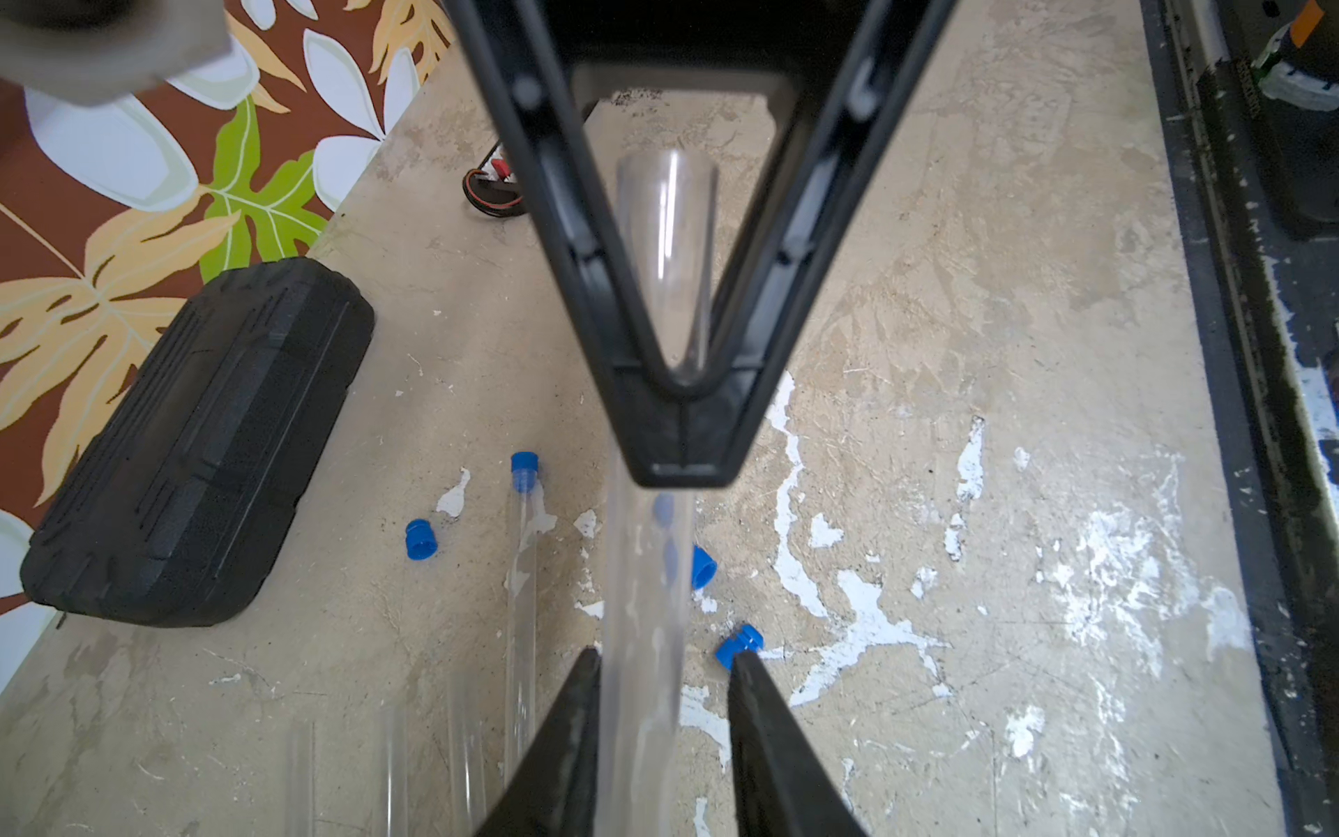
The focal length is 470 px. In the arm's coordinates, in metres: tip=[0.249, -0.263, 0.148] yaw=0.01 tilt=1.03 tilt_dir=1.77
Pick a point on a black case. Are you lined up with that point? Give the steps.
Black case: at (197, 448)
Spot straight below the gripper: (667, 678)
Gap right in the picture ≈ -0.326 m
Gap up in the picture ≈ 0.125 m
Picture right, in the arm's axes = (cos(yaw), sin(yaw)) = (cos(0.01), sin(0.01)) = (1.000, 0.010)
Picture up, in the arm's axes = (-sin(yaw), cos(yaw)) = (-0.010, 1.000)
Move = gap right · picture right + gap up · picture up = -0.326 · (1.000, 0.010) + 0.125 · (-0.010, 1.000) = (-0.327, 0.122) m
New position = tip + move = (0.249, -0.263) + (-0.327, 0.122) = (-0.078, -0.141) m
Length of the move = √((-0.327)² + 0.122²) = 0.349 m
Lined up (within 0.02 m)? 0.349 ≥ 0.02, so no
